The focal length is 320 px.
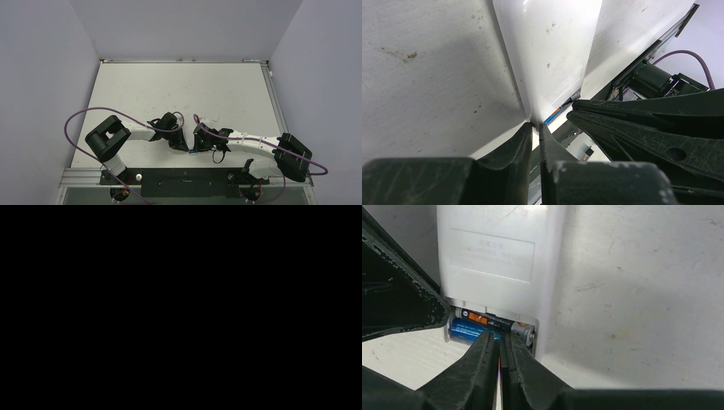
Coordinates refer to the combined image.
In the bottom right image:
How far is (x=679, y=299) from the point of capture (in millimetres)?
142

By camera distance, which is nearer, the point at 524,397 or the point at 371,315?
the point at 524,397

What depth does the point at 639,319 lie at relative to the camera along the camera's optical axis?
0.150m

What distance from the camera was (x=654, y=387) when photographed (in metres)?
0.163

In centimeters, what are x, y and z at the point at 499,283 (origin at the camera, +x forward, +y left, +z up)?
(13.8, 1.9, 1.0)

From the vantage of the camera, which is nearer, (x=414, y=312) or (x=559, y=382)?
(x=559, y=382)

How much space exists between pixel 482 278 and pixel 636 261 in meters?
0.066

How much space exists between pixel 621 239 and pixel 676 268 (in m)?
0.025

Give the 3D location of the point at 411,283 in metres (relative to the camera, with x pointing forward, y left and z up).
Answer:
(0.129, 0.056, 0.010)

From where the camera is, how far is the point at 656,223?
0.130 m

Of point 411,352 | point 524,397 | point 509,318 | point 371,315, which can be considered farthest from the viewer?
point 411,352

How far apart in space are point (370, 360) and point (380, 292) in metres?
0.112

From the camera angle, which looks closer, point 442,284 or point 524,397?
point 524,397

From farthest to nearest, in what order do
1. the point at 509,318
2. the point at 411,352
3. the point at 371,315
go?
the point at 411,352 → the point at 509,318 → the point at 371,315

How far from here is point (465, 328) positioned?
15.7 cm

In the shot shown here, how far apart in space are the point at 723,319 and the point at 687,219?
1.80 inches

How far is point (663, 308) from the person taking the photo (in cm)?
14.5

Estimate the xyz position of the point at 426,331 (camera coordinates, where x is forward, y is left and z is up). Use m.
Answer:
(0.185, 0.071, -0.015)

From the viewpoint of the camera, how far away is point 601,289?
0.148 metres

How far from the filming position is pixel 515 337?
0.134m

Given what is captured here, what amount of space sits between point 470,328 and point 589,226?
0.074m

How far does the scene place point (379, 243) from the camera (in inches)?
4.37

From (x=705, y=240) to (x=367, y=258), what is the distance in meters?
0.130
